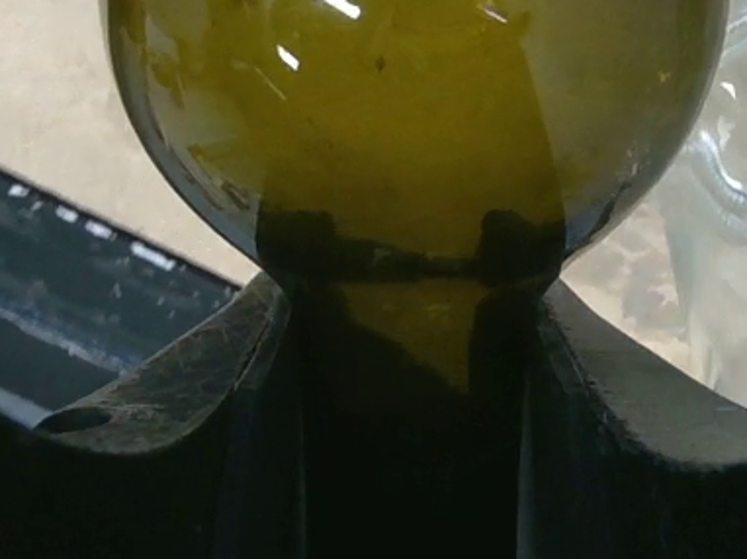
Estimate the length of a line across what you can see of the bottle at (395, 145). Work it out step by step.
Physical span ≈ 6.2 cm
Edge pixels: (145, 145), (677, 145)
Span in the image = 677 − 145 = 532 px
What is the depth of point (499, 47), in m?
0.078
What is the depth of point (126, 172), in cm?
32.4
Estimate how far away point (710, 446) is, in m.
0.065
